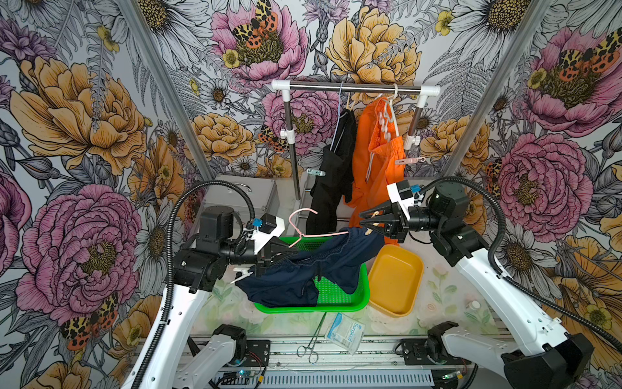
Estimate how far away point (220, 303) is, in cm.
85.0
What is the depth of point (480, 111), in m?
0.97
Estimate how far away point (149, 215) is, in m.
0.83
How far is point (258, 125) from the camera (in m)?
1.04
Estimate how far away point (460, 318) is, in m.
0.83
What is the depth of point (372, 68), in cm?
88.0
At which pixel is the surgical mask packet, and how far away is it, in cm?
(346, 332), 78.9 cm
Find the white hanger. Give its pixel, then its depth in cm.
(394, 116), 70.5 cm
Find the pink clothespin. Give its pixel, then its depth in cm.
(398, 161), 67.4 cm
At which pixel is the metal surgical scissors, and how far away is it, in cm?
(313, 357), 75.1 cm
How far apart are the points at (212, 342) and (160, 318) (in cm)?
26.6
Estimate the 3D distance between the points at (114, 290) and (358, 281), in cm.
72.7
